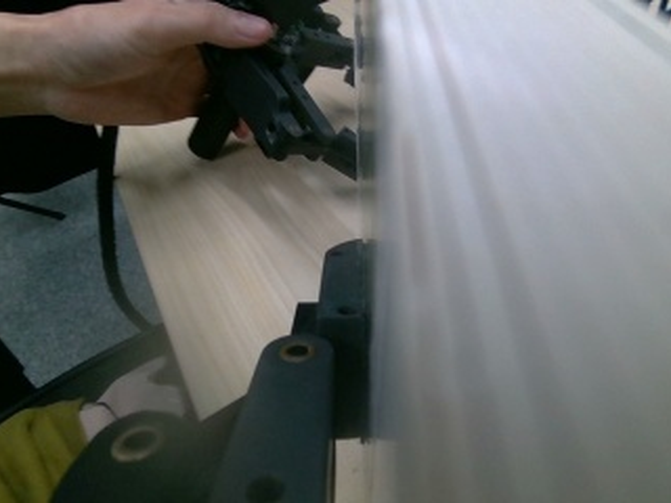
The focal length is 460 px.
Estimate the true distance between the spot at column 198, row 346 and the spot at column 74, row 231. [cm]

155.5 cm

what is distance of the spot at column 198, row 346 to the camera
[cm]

23.0 cm

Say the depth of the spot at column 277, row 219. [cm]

28.2 cm

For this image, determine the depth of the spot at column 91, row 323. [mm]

1253 mm

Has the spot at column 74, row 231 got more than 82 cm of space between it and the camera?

yes

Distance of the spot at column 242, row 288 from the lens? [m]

0.250 m

